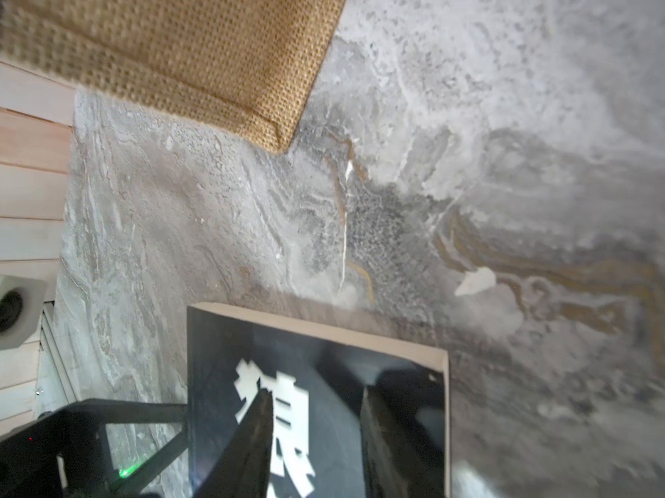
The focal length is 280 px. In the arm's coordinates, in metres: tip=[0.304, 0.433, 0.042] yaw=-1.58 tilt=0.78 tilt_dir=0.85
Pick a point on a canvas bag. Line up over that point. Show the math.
Canvas bag: pixel (195, 64)
Spot straight below the gripper: (338, 393)
Error right in the picture ≈ -0.040 m
Error up in the picture ≈ 0.113 m
Picture right, in the arm's axes = (cos(yaw), sin(yaw)) = (cos(-1.58), sin(-1.58)) = (-0.009, -1.000)
Picture up, in the arm's axes = (-sin(yaw), cos(yaw)) = (1.000, -0.009)
Move = error right × picture right + error up × picture up = -0.040 × (-0.009, -1.000) + 0.113 × (1.000, -0.009) = (0.113, 0.039) m
Target = tip + move = (0.304, 0.433) + (0.113, 0.039) = (0.417, 0.472) m
Distance to move = √(0.113² + 0.039²) = 0.120 m
Lined up before the move (within 0.02 m)? 0.120 ≥ 0.02, so no
